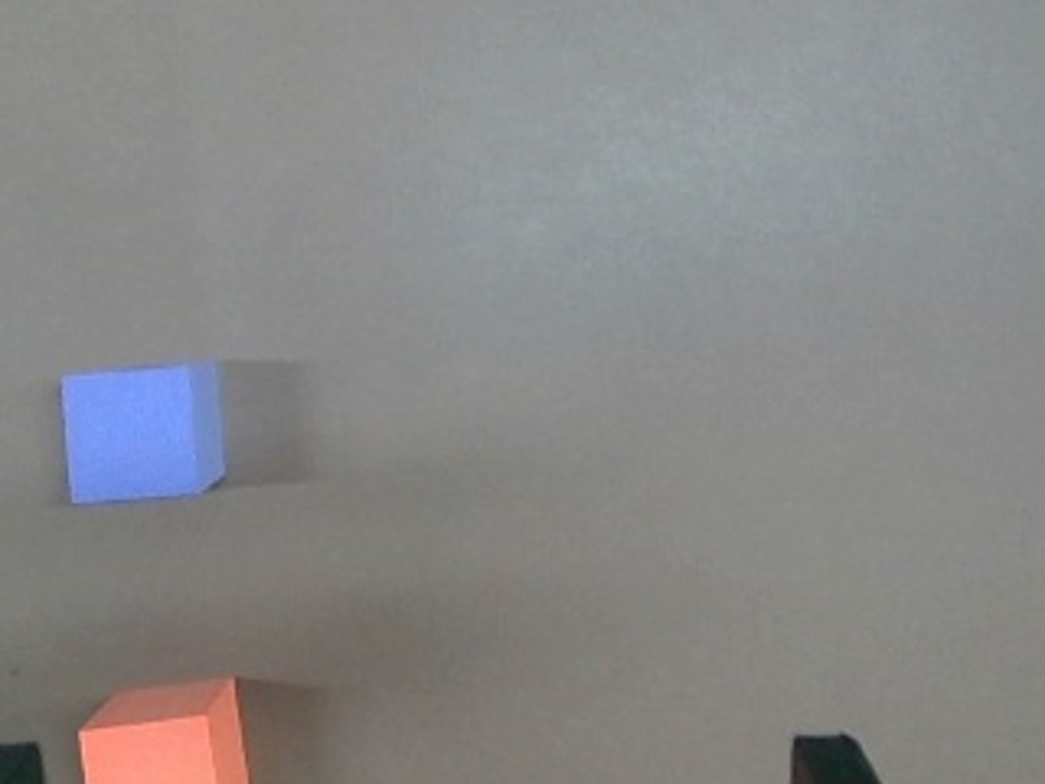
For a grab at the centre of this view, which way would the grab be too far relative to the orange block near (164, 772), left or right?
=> Right.
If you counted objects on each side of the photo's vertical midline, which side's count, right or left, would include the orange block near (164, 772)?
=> Left.
